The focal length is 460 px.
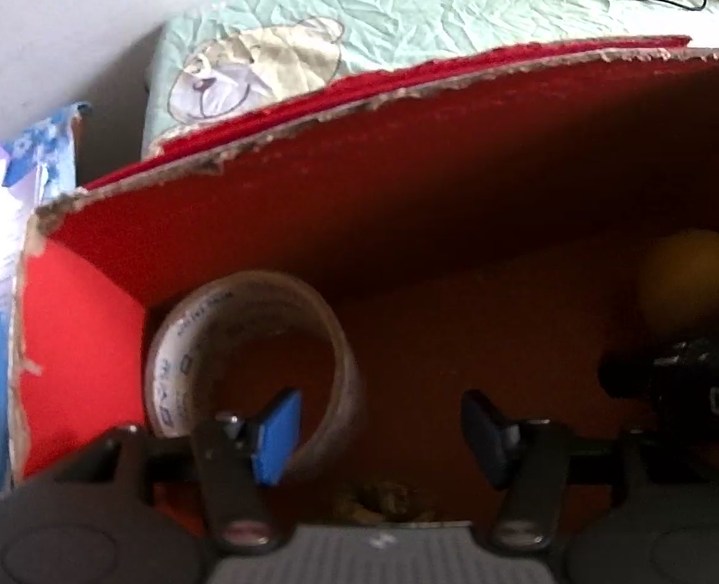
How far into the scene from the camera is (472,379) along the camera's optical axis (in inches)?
8.27

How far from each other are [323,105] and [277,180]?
0.029 metres

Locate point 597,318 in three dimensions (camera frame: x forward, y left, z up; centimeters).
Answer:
(21.2, -12.0, -1.4)

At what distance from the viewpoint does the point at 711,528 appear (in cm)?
4.9

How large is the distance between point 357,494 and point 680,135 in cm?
20.5

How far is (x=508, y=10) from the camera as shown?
338 millimetres

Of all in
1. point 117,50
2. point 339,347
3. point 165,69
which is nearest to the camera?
point 339,347

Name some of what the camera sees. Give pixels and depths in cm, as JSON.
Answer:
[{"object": "tape roll", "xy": [254, 364], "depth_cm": 22.8}]

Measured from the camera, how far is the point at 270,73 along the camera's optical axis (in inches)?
13.01

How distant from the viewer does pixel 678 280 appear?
0.548ft

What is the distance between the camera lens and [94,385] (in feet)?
0.440

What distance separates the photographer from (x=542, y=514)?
2.43 inches

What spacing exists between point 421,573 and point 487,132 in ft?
0.429

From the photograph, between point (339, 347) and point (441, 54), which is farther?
point (441, 54)

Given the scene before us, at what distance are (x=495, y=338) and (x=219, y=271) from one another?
0.429 feet

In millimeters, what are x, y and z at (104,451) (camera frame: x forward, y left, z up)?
(81, 53, -33)

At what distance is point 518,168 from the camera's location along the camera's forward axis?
0.162 m

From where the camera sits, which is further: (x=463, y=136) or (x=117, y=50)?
(x=117, y=50)
